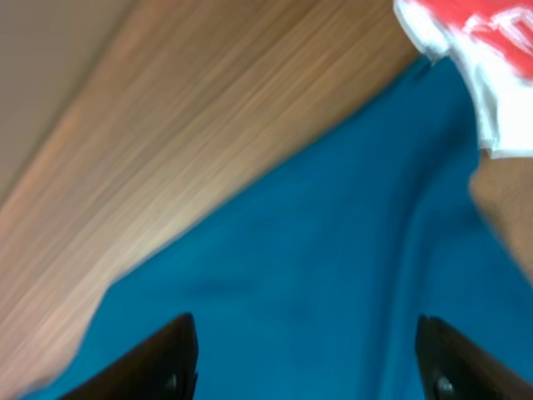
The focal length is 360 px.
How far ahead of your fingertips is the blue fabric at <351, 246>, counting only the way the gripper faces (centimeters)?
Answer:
18.4
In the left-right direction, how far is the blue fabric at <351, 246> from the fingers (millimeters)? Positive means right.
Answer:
30
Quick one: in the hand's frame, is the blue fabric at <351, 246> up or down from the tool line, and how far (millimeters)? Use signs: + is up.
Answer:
-88
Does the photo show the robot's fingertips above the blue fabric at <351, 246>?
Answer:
no
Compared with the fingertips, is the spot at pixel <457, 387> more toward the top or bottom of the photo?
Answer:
bottom
